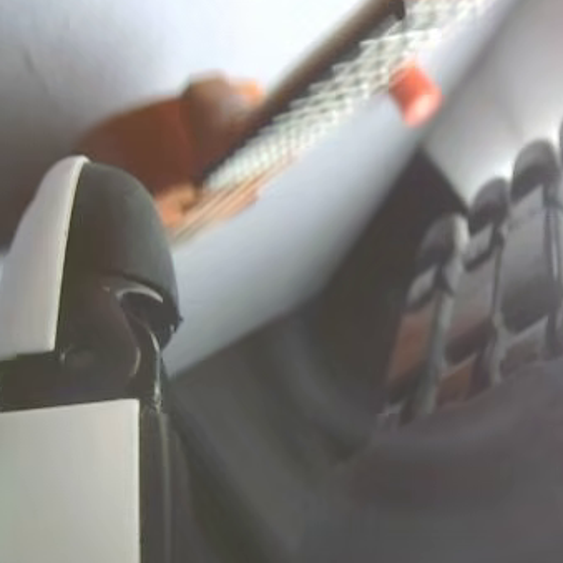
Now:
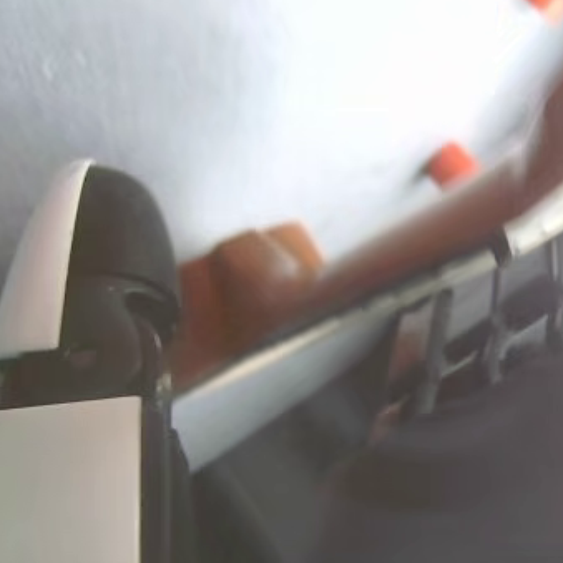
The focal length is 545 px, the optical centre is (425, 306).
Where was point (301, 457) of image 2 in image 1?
[258, 384]
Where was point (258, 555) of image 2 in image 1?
[212, 475]
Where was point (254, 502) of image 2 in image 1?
[210, 424]
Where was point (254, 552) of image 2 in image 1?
[209, 471]
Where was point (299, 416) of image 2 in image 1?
[257, 345]
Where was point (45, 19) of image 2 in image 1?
out of view
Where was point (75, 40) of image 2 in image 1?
out of view
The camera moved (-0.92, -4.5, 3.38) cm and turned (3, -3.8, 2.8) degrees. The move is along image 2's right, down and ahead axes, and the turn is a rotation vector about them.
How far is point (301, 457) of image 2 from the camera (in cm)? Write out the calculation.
In image 1: (258, 384)
Lens distortion: small
With the camera's turn undone = (258, 384) rotated by (-3, 3.8, -2.8) degrees = (300, 419)
Disparity in y = 419 - 457 = -38 px
Pixels from centre = 419 - 306 = 113 px
Depth = (focal length * move down - pixels from centre * move ahead) / disparity = (545 * (-4.5) - 113 * 3.38) / (-38) = (-2452.5 - 381.94) / (-38) = -2834.44 / (-38) = 74.6 cm
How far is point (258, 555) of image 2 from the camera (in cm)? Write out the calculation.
In image 1: (212, 475)
Lens distortion: small
With the camera's turn undone = (212, 475) rotated by (-3, 3.8, -2.8) degrees = (258, 512)
Disparity in y = 512 - 555 = -43 px
Pixels from centre = 512 - 306 = 206 px
Depth = (focal length * move down - pixels from centre * move ahead) / disparity = (545 * (-4.5) - 206 * 3.38) / (-43) = (-2452.5 - 696.28) / (-43) = -3148.78 / (-43) = 73.2 cm
